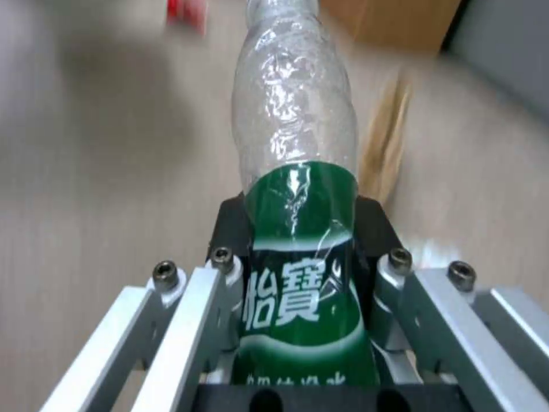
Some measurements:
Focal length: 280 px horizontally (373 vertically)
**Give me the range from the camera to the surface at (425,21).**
718 millimeters

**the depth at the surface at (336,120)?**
112 millimeters

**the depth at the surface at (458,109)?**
571 millimeters

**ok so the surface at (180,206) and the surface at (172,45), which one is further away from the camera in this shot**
The surface at (172,45)

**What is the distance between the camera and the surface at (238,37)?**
555 millimeters

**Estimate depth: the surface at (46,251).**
203 millimeters

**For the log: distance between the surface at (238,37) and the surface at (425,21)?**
500 millimeters

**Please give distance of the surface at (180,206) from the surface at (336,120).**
183 millimeters

